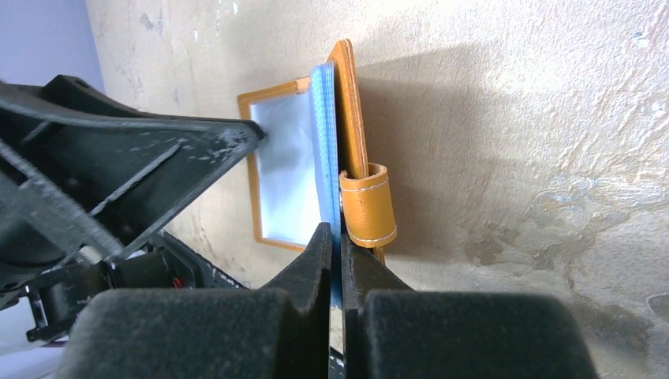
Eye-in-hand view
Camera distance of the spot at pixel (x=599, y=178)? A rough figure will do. 10 centimetres from the camera.
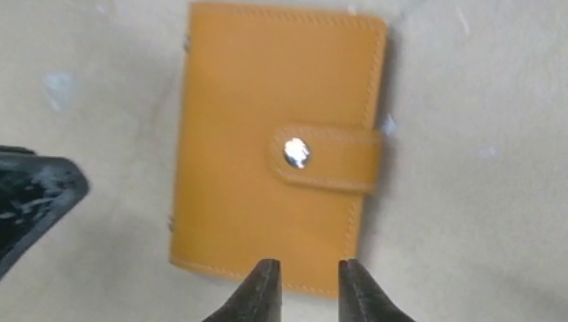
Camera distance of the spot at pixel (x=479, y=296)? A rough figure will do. 21 centimetres from the camera.
